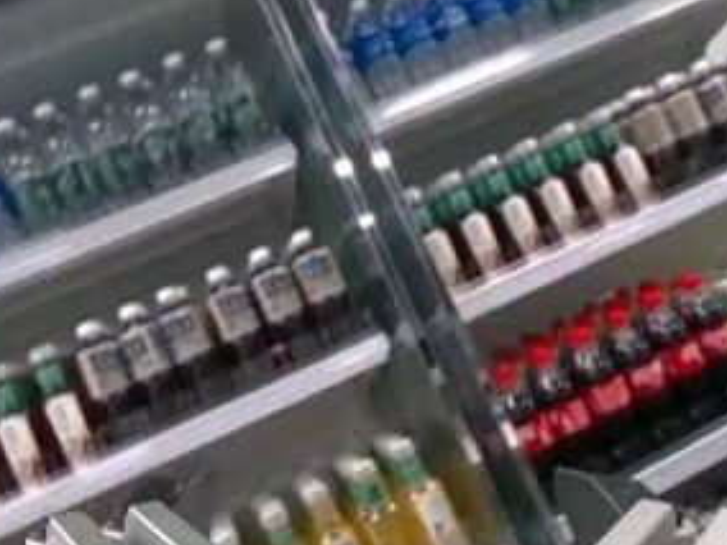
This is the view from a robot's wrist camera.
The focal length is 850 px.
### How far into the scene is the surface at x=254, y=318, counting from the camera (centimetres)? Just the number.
126.6

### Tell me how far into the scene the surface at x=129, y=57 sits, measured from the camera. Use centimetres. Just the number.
143.2

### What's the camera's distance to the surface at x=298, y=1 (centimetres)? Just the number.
129.2

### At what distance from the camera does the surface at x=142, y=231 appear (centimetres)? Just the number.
130.5

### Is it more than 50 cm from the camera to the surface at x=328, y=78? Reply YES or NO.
YES

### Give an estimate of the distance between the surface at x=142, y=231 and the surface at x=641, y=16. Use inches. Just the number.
37.3

